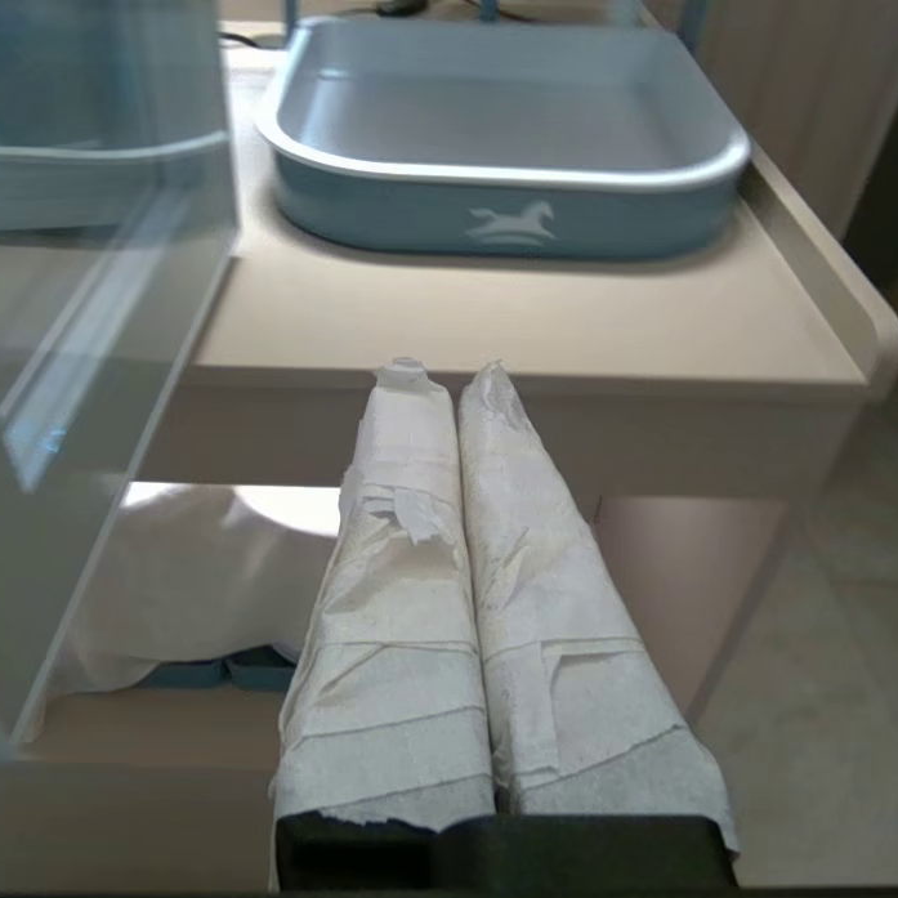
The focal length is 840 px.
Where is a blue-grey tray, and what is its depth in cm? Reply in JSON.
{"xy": [506, 128], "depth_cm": 72.9}
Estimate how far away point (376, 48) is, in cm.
78.1
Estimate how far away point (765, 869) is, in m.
1.131
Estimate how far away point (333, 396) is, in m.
0.479
